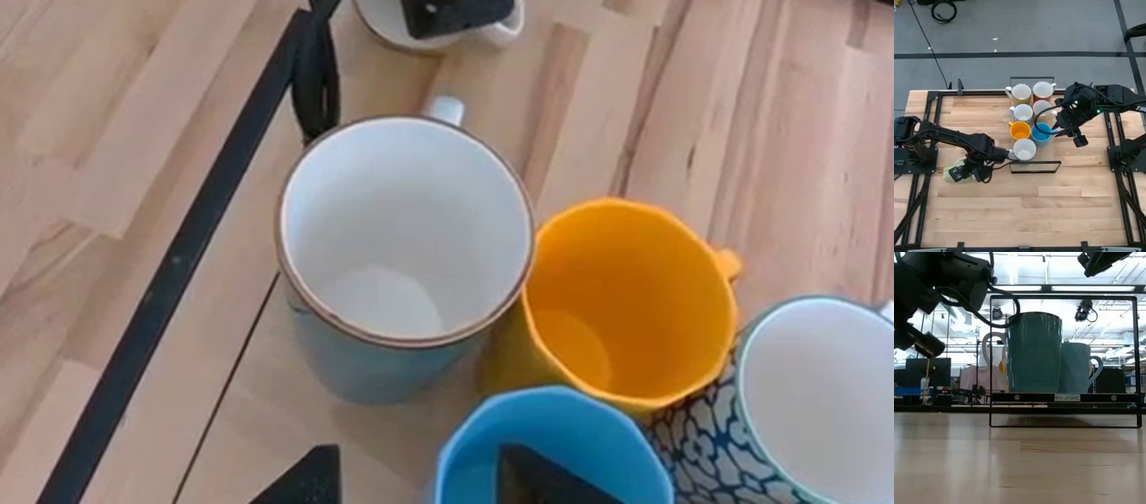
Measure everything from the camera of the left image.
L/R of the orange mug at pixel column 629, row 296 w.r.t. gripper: right
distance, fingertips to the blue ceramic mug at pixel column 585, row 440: 18.1 cm
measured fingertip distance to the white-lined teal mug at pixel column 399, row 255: 18.8 cm
